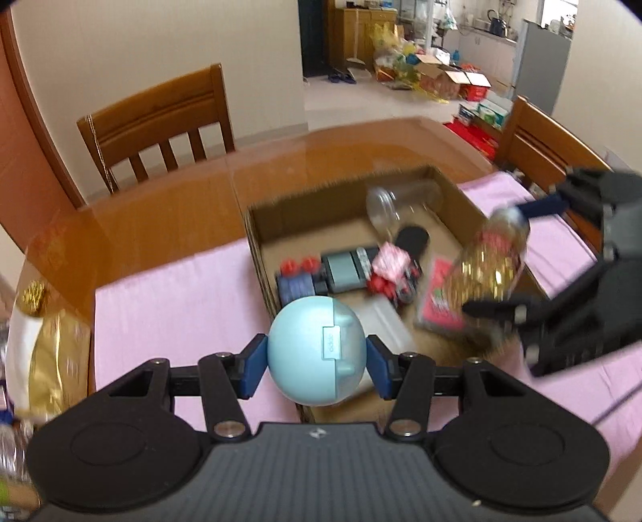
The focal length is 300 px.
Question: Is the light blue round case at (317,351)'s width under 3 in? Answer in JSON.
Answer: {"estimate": true}

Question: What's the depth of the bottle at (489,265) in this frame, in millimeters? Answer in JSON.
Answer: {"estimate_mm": 173}

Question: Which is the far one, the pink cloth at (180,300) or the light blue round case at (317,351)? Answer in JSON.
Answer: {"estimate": "pink cloth"}

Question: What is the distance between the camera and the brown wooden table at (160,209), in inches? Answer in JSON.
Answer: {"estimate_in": 17.3}

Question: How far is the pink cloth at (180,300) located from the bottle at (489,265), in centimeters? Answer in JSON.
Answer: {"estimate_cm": 32.0}

